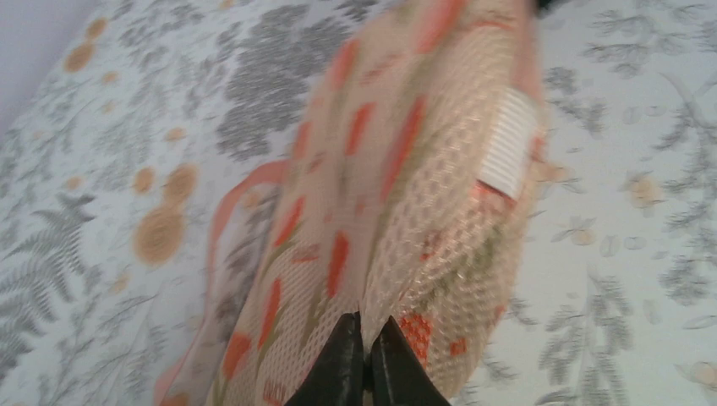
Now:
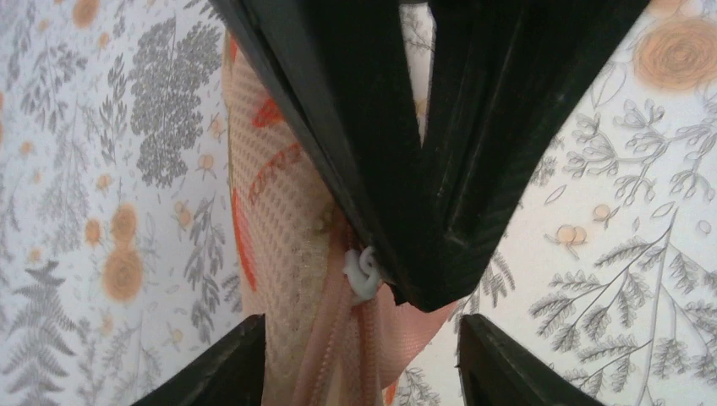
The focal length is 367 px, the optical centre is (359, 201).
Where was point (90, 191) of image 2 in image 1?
[156, 139]
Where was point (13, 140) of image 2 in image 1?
[99, 66]
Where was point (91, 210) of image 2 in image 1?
[151, 158]
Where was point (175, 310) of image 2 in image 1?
[201, 295]
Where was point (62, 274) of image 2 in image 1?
[94, 212]
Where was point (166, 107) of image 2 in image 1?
[268, 84]
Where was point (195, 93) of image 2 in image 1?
[306, 80]
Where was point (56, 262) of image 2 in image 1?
[91, 197]
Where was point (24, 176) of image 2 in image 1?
[95, 102]
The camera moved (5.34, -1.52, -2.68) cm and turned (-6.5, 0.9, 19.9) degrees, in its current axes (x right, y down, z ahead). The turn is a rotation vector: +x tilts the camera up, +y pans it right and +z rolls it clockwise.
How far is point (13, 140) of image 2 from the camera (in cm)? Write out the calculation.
In image 1: (99, 66)
Lens distortion: small
With the camera's turn undone = (99, 66) rotated by (6.5, -0.9, -19.9) degrees = (42, 120)
Shift in x = 42 − 13 = 29 px
Pixels from centre = 42 − 359 = -317 px
Depth = (focal length × move right − pixels from centre × move ahead) / shift = (367 × 5.34 − (-317) × (-2.68)) / 29 = (1959.78 − 849.56) / 29 = 1110.22 / 29 = 38.3 cm
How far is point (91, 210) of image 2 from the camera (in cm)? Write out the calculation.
In image 1: (151, 158)
Lens distortion: small
With the camera's turn undone = (151, 158) rotated by (6.5, -0.9, -19.9) degrees = (132, 192)
Shift in x = 132 − 91 = 41 px
Pixels from centre = 132 − 359 = -227 px
Depth = (focal length × move right − pixels from centre × move ahead) / shift = (367 × 5.34 − (-227) × (-2.68)) / 41 = (1959.78 − 608.36) / 41 = 1351.42 / 41 = 33.0 cm
